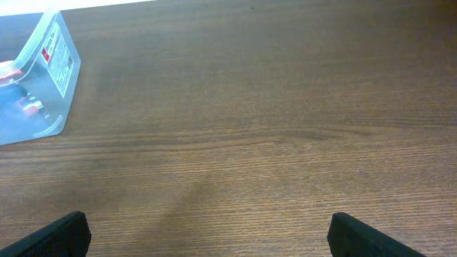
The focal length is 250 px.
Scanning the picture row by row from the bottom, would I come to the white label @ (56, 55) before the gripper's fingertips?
no
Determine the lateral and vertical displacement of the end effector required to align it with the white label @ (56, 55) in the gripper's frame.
left by 18.3 cm, up by 3.2 cm
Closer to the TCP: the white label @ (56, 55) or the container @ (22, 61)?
container
